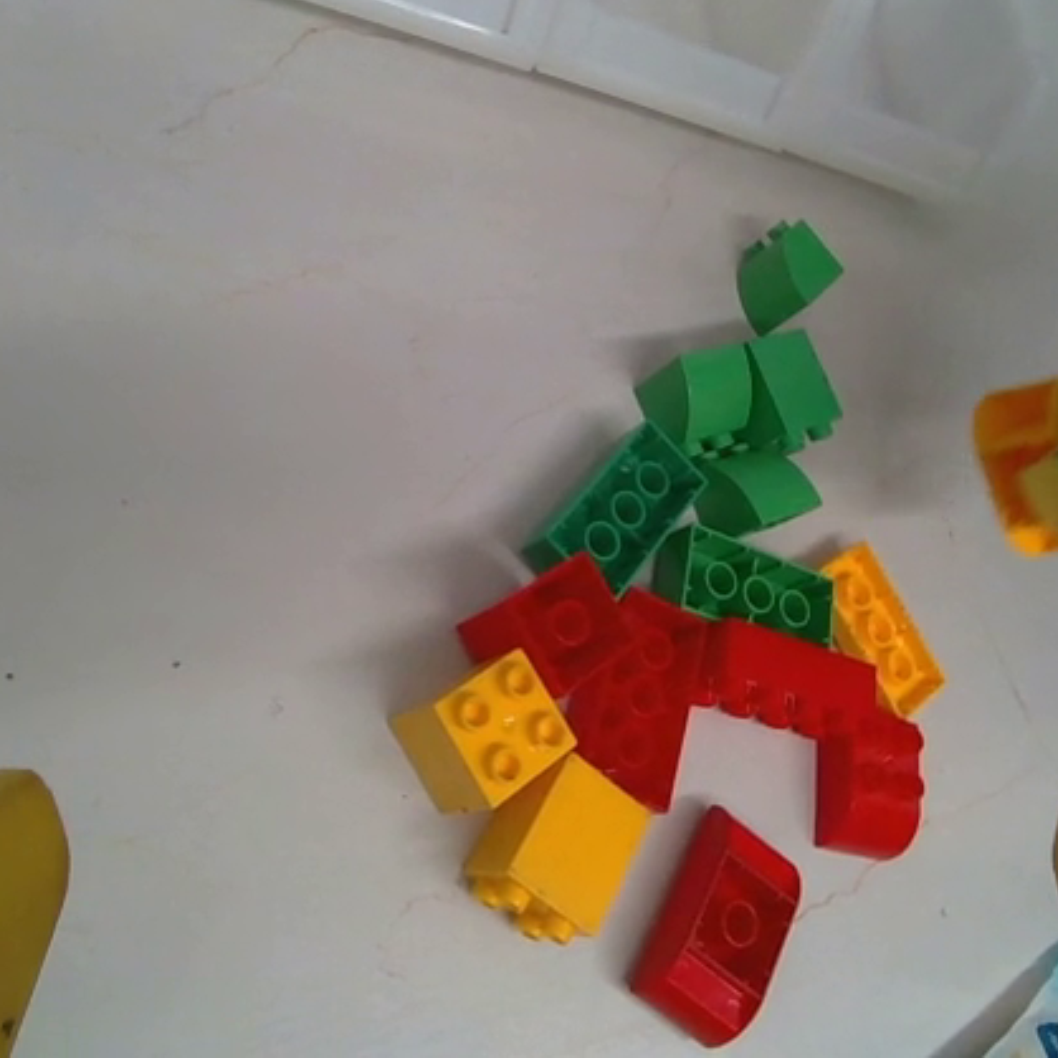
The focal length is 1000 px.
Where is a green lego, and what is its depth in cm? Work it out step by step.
Pixel: (644, 489)
Opposite edges: (584, 487), (652, 551)
Size in pixels = sqrt((652 - 584)^2 + (551 - 487)^2) = 93 px
Real size ≈ 3.1 cm
Distance = focal length * real size / size in pixels = 1000 * 3.1 / 93 = 33.3 cm
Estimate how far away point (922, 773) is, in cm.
37.8
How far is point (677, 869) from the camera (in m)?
0.315
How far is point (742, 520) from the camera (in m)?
0.351
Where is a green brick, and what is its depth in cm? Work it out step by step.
Pixel: (788, 267)
Opposite edges: (742, 305), (821, 242)
Size in pixels = sqrt((821 - 742)^2 + (305 - 242)^2) = 101 px
Real size ≈ 4.0 cm
Distance = focal length * real size / size in pixels = 1000 * 4.0 / 101 = 39.6 cm
